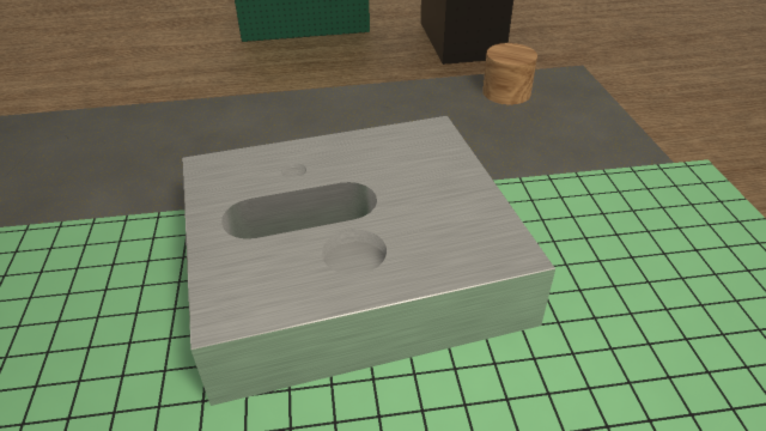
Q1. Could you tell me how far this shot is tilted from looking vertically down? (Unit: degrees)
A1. about 50 deg

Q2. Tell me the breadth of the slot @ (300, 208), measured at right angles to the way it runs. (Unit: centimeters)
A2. about 4 cm

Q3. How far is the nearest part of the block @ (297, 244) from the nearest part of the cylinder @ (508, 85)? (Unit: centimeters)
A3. about 12 cm

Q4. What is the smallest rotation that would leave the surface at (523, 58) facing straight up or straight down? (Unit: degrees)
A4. about 2 deg

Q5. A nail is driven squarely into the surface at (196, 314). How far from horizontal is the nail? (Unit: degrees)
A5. about 89 deg

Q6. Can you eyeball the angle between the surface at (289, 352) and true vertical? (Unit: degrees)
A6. about 0 deg

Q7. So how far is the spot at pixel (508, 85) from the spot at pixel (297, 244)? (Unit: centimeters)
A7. about 31 cm

